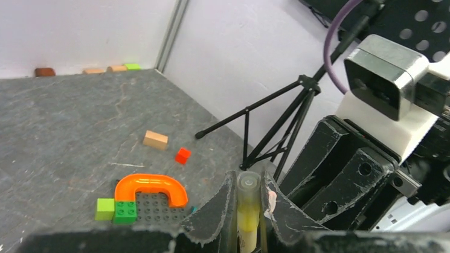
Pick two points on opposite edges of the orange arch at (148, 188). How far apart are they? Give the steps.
Physical span ≈ 12.2 cm
Opposite edges: (117, 185), (186, 193)
Apparent span = √((186 − 117)² + (193 − 185)²) = 69 px
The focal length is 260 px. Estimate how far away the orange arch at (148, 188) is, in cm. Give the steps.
Distance = focal length × physical span / apparent span = 260 × 12.2 / 69 = 46.0 cm
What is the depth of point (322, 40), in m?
0.686
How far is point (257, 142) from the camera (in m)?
0.832
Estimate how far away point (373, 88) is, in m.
0.157
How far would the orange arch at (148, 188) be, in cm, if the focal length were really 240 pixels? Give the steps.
Distance = focal length × physical span / apparent span = 240 × 12.2 / 69 = 42.4 cm
